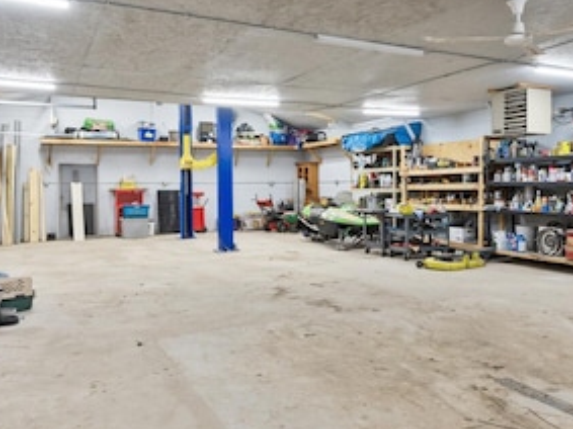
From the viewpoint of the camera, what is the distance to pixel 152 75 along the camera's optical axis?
7022mm

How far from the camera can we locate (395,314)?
186 inches

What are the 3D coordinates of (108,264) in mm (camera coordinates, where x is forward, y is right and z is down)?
(8359, -2729, 764)

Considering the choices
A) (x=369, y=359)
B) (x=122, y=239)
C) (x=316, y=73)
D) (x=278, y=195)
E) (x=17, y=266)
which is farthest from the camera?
(x=278, y=195)

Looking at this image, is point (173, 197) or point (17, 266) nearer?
point (17, 266)

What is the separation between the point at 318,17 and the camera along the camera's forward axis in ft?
14.7

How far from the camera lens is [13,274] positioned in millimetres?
7527

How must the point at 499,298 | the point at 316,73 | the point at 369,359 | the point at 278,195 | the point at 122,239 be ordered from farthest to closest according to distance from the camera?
the point at 278,195 > the point at 122,239 > the point at 316,73 > the point at 499,298 > the point at 369,359

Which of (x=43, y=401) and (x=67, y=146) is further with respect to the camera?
(x=67, y=146)

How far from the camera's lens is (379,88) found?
25.2ft

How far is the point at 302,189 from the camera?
50.1 ft

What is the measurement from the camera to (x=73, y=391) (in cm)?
312

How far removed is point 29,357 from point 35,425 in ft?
4.05

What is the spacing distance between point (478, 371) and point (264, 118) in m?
12.3

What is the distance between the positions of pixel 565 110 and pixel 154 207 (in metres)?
9.60

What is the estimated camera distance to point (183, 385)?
3157mm

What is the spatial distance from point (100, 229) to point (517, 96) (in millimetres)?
9896

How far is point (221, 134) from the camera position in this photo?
1013 centimetres

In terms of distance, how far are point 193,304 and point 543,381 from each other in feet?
11.1

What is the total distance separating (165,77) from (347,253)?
14.1 feet

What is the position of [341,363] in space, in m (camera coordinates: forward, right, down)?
(3.45, 0.38, 0.99)

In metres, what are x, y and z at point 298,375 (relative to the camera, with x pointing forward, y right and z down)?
(3.26, 0.09, 1.00)

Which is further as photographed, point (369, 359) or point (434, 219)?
point (434, 219)
